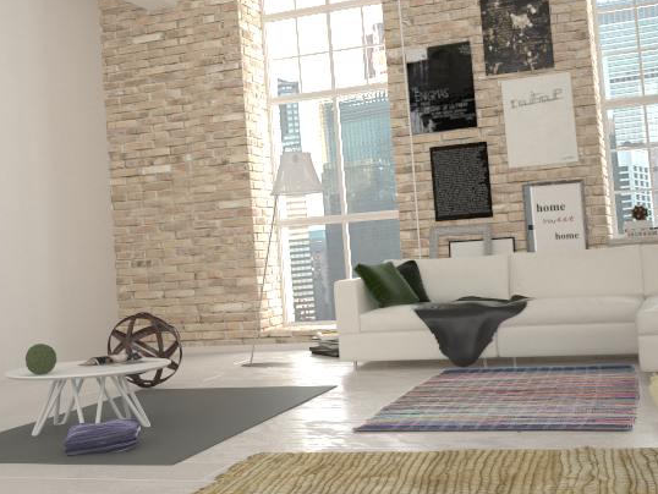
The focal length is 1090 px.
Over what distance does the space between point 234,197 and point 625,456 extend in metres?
6.71

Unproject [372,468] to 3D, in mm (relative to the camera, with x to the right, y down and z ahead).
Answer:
(164, 875, 4415)

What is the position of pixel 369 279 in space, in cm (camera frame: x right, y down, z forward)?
(30, 24, 831)

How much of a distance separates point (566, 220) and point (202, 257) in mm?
3466

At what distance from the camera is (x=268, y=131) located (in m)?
11.2

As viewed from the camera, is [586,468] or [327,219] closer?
[586,468]

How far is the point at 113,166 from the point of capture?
11.1m

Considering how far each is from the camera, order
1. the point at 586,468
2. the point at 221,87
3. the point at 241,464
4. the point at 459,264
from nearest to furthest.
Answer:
the point at 586,468, the point at 241,464, the point at 459,264, the point at 221,87

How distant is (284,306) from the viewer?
1124 centimetres

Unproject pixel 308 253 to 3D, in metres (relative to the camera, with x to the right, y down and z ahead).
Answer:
(-0.21, 0.07, 11.20)

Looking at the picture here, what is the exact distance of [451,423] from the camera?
17.9ft

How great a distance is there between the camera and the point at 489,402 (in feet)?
20.1

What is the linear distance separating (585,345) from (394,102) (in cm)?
342

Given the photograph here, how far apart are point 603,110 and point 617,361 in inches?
126

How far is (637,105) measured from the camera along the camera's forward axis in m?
10.3

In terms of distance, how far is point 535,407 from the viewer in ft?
19.2

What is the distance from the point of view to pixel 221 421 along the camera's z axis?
590 centimetres

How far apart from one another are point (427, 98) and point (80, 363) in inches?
198

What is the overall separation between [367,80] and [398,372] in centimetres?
397

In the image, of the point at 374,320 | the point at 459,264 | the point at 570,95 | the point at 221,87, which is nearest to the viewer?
the point at 374,320

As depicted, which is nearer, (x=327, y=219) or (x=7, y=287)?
(x=7, y=287)

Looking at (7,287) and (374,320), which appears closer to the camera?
(374,320)

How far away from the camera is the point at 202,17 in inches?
424
